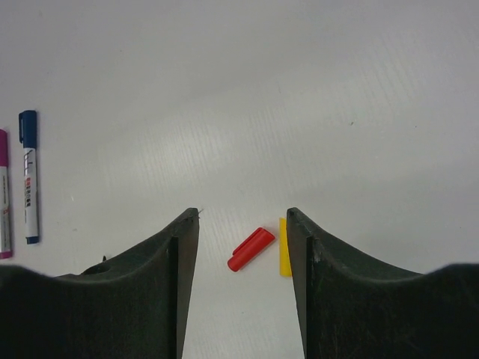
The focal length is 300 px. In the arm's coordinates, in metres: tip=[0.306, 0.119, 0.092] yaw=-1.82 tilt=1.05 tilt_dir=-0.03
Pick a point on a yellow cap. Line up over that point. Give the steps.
Yellow cap: at (283, 258)
Going straight down, the gripper lands at: (279, 215)
Offset right in the image: about 0.003 m
Offset up in the image: about -0.031 m
Image right, in the arm's axes = (cos(yaw), sin(yaw)) = (cos(-1.82), sin(-1.82)) = (-0.247, -0.969)
Image up, in the arm's axes = (-sin(yaw), cos(yaw)) = (0.969, -0.247)
Move = offset right * image right + offset up * image up = 0.003 * (-0.247, -0.969) + (-0.031) * (0.969, -0.247) = (-0.031, 0.005) m
Goal = tip + move = (0.306, 0.119) + (-0.031, 0.005) = (0.275, 0.124) m
Distance to move = sqrt((-0.031)^2 + 0.005^2) = 0.031 m
Lined up to begin with (within 0.02 m)? 0.031 >= 0.02, so no
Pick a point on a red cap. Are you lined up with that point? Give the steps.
Red cap: at (262, 238)
Going straight down, the gripper lands at: (279, 215)
Offset right in the image: about -0.011 m
Offset up in the image: about -0.017 m
Image right, in the arm's axes = (cos(yaw), sin(yaw)) = (cos(-1.82), sin(-1.82)) = (-0.247, -0.969)
Image up, in the arm's axes = (-sin(yaw), cos(yaw)) = (0.969, -0.247)
Move = offset right * image right + offset up * image up = -0.011 * (-0.247, -0.969) + (-0.017) * (0.969, -0.247) = (-0.014, 0.015) m
Goal = tip + move = (0.306, 0.119) + (-0.014, 0.015) = (0.292, 0.134) m
Distance to move = sqrt((-0.014)^2 + 0.015^2) = 0.021 m
Lined up (within 0.02 m)? 0.021 >= 0.02, so no
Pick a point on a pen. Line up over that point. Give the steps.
Pen: at (27, 119)
Going straight down, the gripper lands at: (279, 215)
Offset right in the image: about -0.264 m
Offset up in the image: about 0.102 m
Image right, in the arm's axes = (cos(yaw), sin(yaw)) = (cos(-1.82), sin(-1.82)) = (-0.247, -0.969)
Image up, in the arm's axes = (-sin(yaw), cos(yaw)) = (0.969, -0.247)
Move = offset right * image right + offset up * image up = -0.264 * (-0.247, -0.969) + 0.102 * (0.969, -0.247) = (0.164, 0.231) m
Goal = tip + move = (0.306, 0.119) + (0.164, 0.231) = (0.470, 0.350) m
Distance to move = sqrt(0.164^2 + 0.231^2) = 0.283 m
Lined up to begin with (within 0.02 m)? 0.283 >= 0.02, so no
